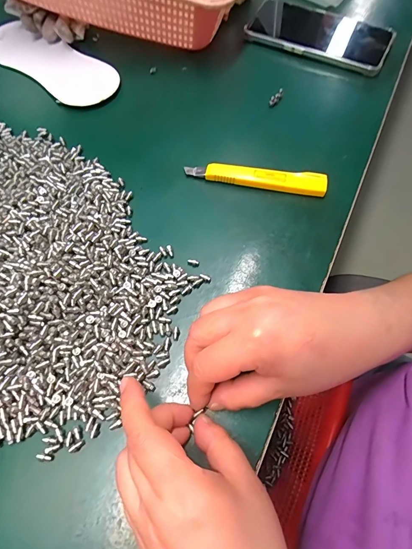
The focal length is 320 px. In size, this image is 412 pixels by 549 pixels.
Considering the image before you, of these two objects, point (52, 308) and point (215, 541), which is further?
point (52, 308)

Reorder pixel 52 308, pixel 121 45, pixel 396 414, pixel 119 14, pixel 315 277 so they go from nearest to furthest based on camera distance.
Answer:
pixel 396 414 → pixel 52 308 → pixel 315 277 → pixel 119 14 → pixel 121 45

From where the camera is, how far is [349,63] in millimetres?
376

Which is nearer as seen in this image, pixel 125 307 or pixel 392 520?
pixel 392 520

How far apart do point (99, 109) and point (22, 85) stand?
0.326 ft

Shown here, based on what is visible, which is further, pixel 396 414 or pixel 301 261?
pixel 301 261

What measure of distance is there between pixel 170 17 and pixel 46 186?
231 millimetres

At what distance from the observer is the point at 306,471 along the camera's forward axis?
1.014ft

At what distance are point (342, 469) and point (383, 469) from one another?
36mm

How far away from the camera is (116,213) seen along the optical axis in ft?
0.976

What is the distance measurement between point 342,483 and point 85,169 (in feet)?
1.134

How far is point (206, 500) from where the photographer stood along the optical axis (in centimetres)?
14.9

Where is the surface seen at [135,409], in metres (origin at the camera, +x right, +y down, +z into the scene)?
(-0.040, 0.076, 0.176)

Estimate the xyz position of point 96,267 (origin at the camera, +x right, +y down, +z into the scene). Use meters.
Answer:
(-0.090, -0.005, 0.263)

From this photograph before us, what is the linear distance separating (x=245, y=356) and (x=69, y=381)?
0.138 meters

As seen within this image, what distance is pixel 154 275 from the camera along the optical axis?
10.57 inches

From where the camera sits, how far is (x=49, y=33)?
0.407 metres

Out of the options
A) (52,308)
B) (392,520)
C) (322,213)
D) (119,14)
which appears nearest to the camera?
(392,520)

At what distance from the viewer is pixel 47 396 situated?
22.9cm

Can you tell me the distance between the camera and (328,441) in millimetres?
307

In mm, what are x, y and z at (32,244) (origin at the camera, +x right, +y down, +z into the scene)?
(-144, -24, 266)

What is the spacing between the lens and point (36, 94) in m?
0.371
